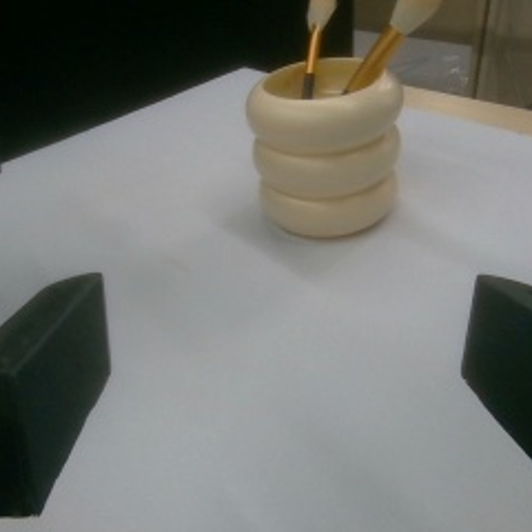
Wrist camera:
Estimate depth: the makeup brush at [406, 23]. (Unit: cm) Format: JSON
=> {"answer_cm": 28.4}
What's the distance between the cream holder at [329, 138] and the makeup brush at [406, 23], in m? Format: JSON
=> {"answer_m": 0.081}
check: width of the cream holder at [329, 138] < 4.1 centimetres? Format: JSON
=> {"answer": false}
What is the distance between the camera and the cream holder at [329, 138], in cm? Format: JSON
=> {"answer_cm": 29.1}
